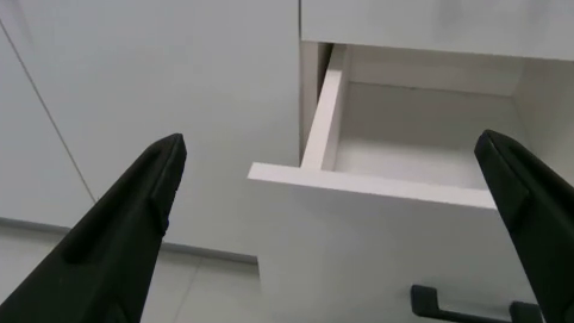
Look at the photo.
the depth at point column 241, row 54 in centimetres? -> 46.2cm
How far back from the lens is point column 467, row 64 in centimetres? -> 62.1cm
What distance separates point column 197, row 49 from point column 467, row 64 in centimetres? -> 42.8cm
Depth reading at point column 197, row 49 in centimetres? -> 47.1cm
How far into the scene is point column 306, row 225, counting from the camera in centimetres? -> 30.4cm
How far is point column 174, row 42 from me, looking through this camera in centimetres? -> 47.2cm
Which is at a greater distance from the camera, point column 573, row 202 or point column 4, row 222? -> point column 4, row 222
